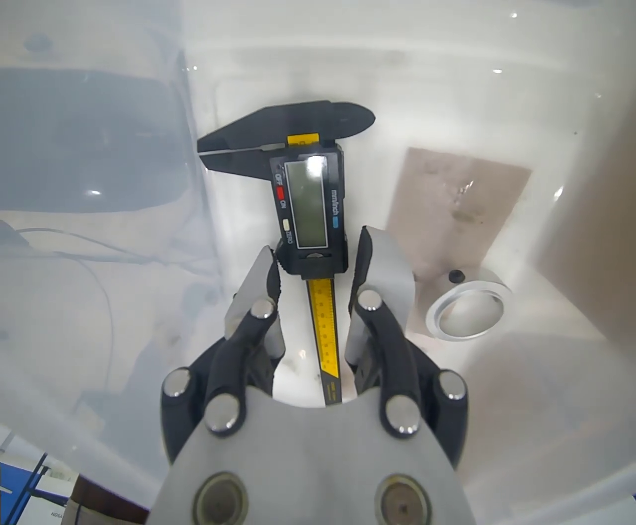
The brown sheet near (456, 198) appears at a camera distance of 11.1 cm.
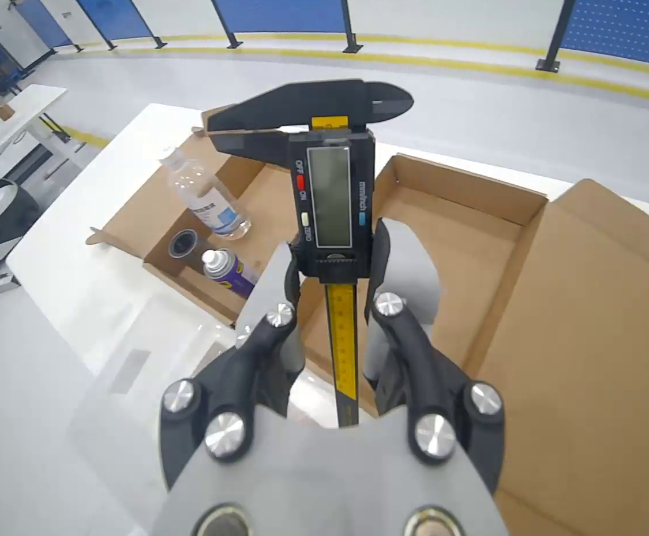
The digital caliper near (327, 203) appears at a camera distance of 10.7 cm.
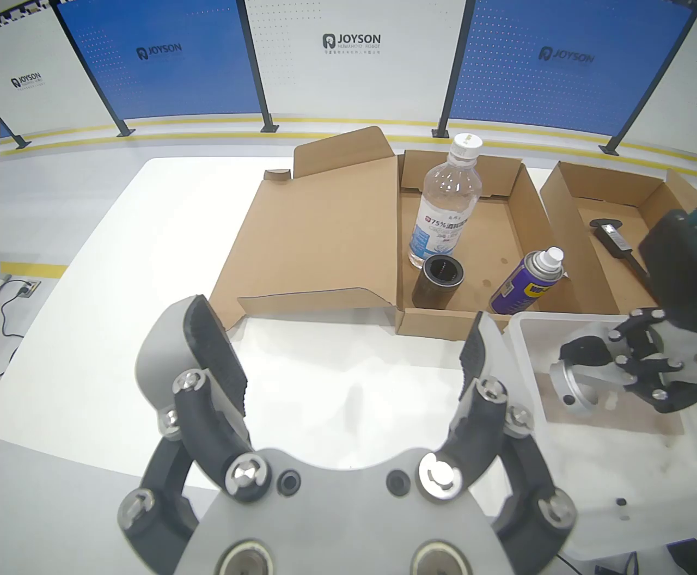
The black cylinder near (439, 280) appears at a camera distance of 30.7 cm.
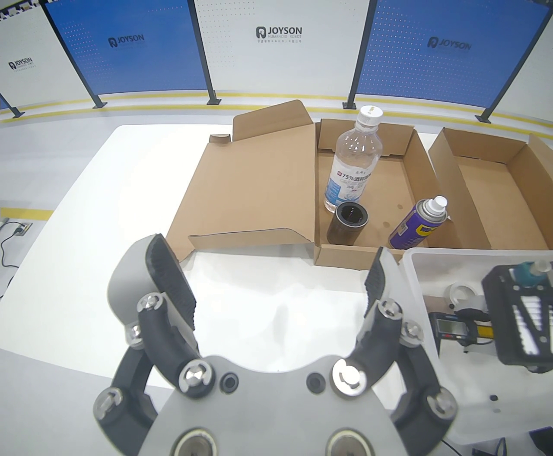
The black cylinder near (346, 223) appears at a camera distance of 30.5 cm.
